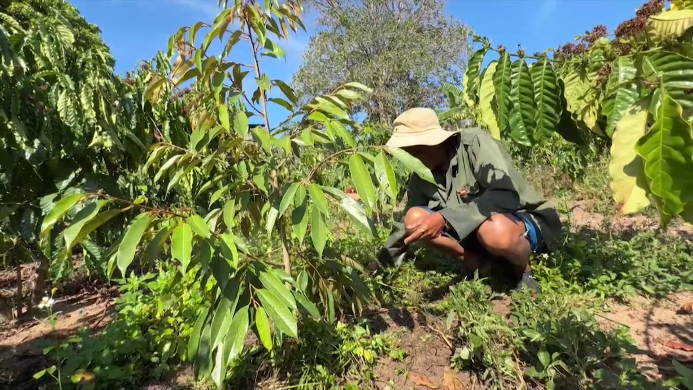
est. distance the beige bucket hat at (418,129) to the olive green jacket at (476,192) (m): 0.38
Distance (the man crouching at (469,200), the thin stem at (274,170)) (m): 0.98
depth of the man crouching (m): 2.37
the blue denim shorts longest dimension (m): 0.54
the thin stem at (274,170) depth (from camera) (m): 1.80
